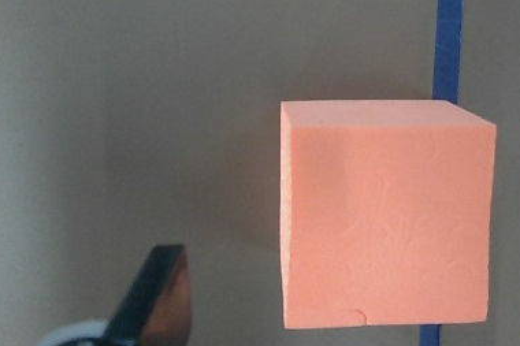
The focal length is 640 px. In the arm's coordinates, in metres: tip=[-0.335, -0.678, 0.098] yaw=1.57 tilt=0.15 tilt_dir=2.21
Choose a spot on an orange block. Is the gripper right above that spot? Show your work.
Orange block: pixel (386, 179)
Where the gripper would land: (365, 231)
Error right in the picture ≈ 0.007 m
Error up in the picture ≈ 0.014 m
Picture right, in the arm's axes = (cos(yaw), sin(yaw)) = (cos(1.57), sin(1.57)) = (0.001, 1.000)
Picture up, in the arm's axes = (-sin(yaw), cos(yaw)) = (-1.000, 0.001)
Move = error right * picture right + error up * picture up = 0.007 * (0.001, 1.000) + 0.014 * (-1.000, 0.001) = (-0.014, 0.007) m
New position = tip + move = (-0.335, -0.678) + (-0.014, 0.007) = (-0.349, -0.671) m
Length of the move = sqrt((-0.014)^2 + 0.007^2) = 0.016 m
Lined up (within 0.02 m)? 0.016 < 0.02, so yes
